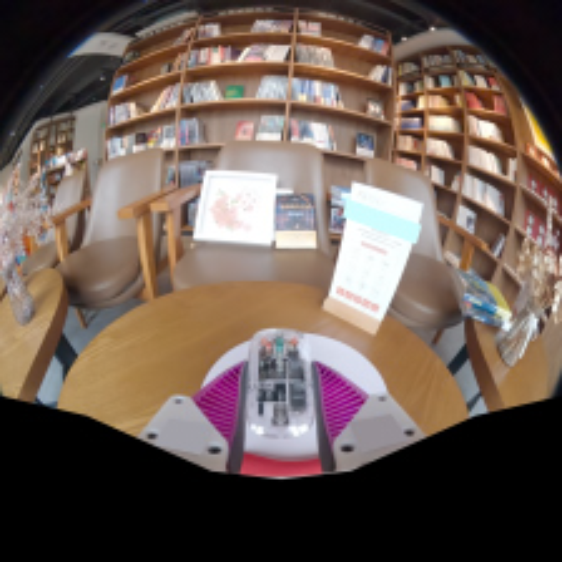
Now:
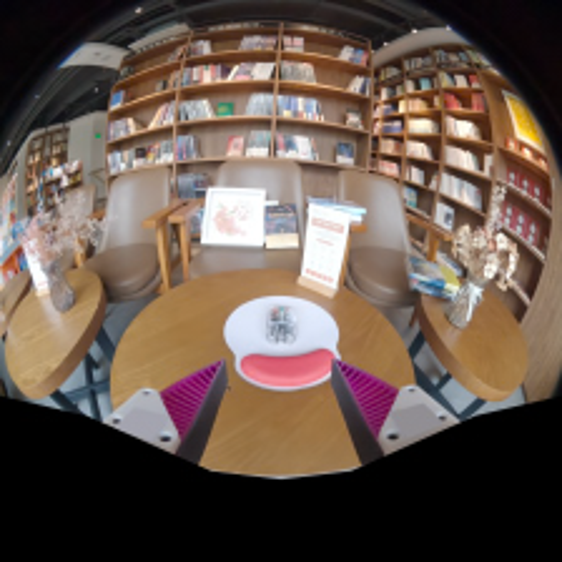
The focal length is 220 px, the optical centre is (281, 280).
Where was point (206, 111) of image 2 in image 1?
[214, 94]
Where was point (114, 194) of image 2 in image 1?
[101, 180]
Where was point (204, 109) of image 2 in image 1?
[211, 91]
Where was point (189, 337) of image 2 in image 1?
[147, 401]
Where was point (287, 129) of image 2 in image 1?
[302, 114]
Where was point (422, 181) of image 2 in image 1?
[443, 181]
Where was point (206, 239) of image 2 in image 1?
[201, 234]
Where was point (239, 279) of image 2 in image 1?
[234, 298]
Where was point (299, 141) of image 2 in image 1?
[316, 129]
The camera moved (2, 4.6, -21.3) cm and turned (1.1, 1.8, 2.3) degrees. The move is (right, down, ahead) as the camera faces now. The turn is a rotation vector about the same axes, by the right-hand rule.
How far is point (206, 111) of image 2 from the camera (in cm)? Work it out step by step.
Same point in image 1: (214, 94)
Lens distortion: too large to triangulate
Depth by eye ≈ 142.8 cm
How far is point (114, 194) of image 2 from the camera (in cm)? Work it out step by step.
Same point in image 1: (101, 180)
Lens distortion: too large to triangulate
Depth by eye ≈ 93.2 cm
